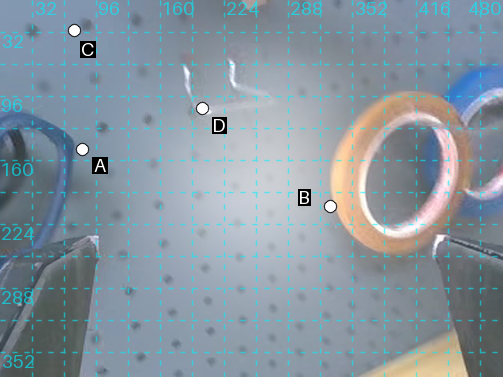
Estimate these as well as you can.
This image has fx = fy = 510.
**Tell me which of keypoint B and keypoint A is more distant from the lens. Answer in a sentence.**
Keypoint B, it's more distant.

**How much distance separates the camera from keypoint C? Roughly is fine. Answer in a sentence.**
It's roughly 0.23 m from the lens.

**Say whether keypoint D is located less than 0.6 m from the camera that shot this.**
yes

